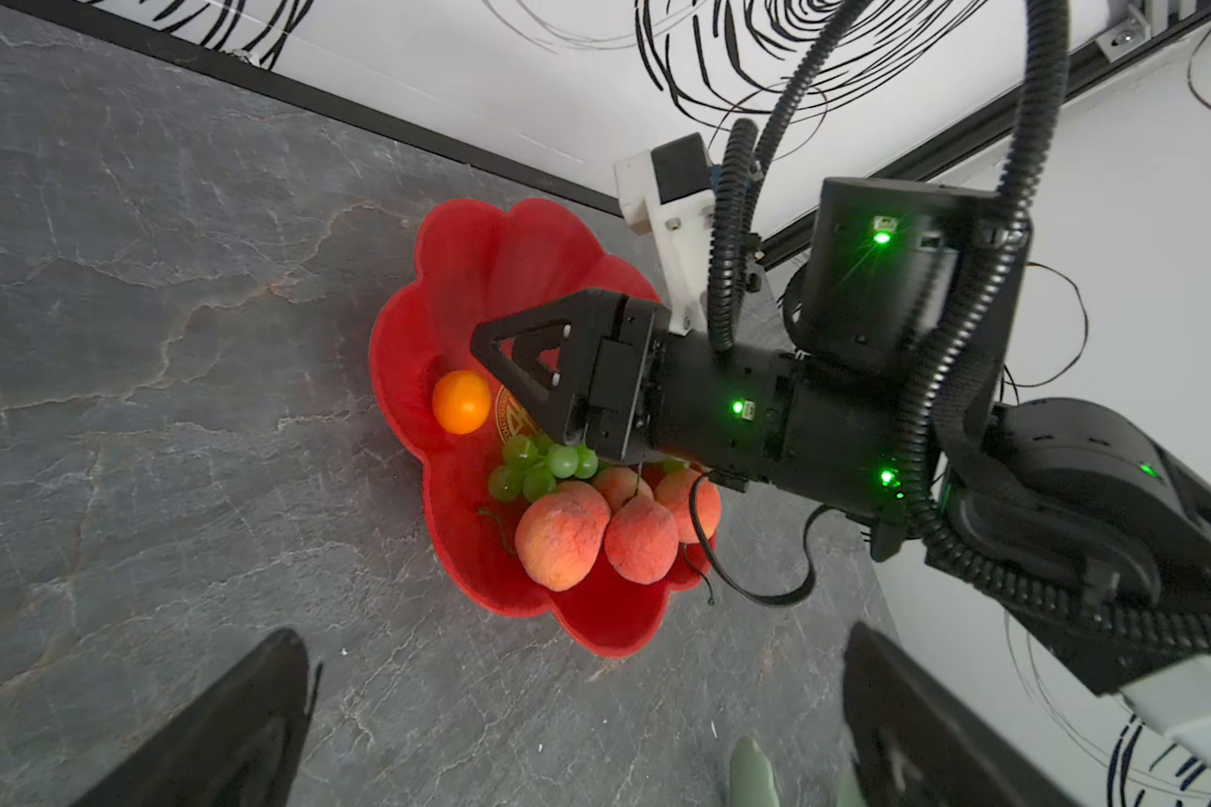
Is the peach near (638, 543) small enough across to fit a 2 centimetres opening?
A. No
B. Yes
A
Find the real distance, not the image one, between the peach near (638, 543) and the small orange near (460, 390).
A. 7 centimetres
B. 12 centimetres
B
Which has the larger depth value, the small orange or the glossy red flower-shaped plastic bowl?
A. the small orange
B. the glossy red flower-shaped plastic bowl
B
